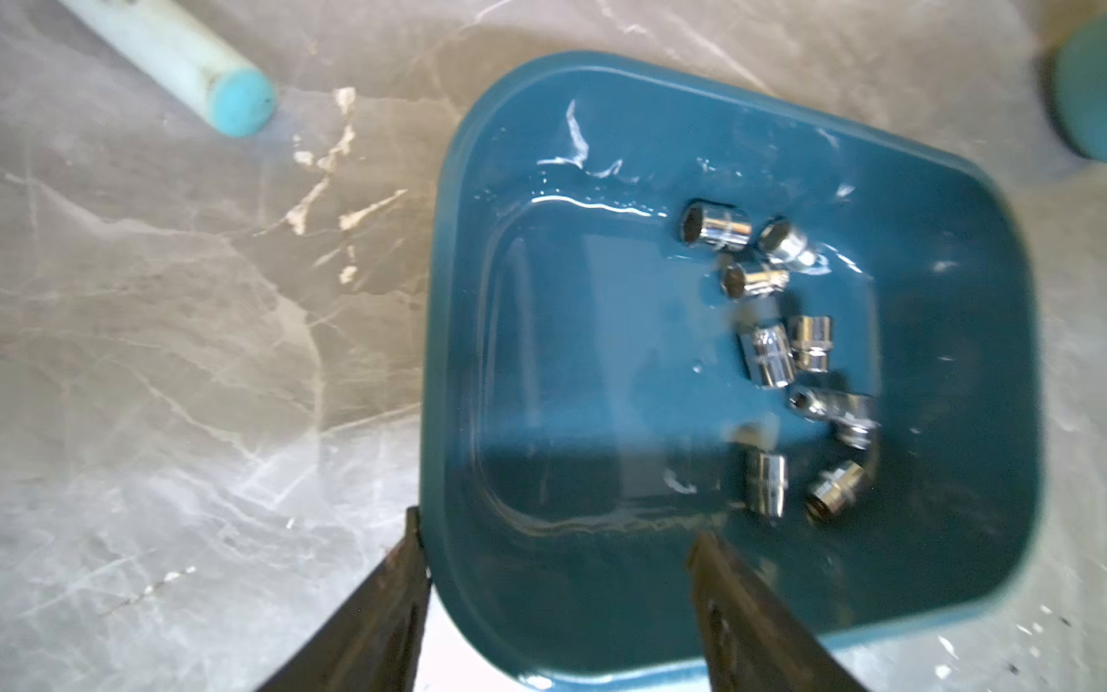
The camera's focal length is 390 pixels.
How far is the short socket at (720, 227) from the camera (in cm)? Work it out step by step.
Real size ≈ 3.4 cm
Edge pixels: (683, 219), (752, 234)
Size in the image = √((752 - 683)² + (234 - 219)²) = 71 px
Distance = focal length · real size / size in the image = 390 · 3.4 / 71 = 18.7 cm
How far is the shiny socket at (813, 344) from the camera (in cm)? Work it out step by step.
Real size ≈ 2.2 cm
Edge pixels: (790, 344), (832, 344)
Size in the image = 832 - 790 = 42 px
Distance = focal length · real size / size in the image = 390 · 2.2 / 42 = 20.4 cm
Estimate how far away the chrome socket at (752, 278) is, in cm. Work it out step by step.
Real size ≈ 3.6 cm
Edge pixels: (721, 283), (789, 274)
Size in the image = √((789 - 721)² + (283 - 274)²) = 69 px
Distance = focal length · real size / size in the image = 390 · 3.6 / 69 = 20.3 cm
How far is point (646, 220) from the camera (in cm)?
18.4
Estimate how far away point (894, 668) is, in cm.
21.2
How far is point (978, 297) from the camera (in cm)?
17.6
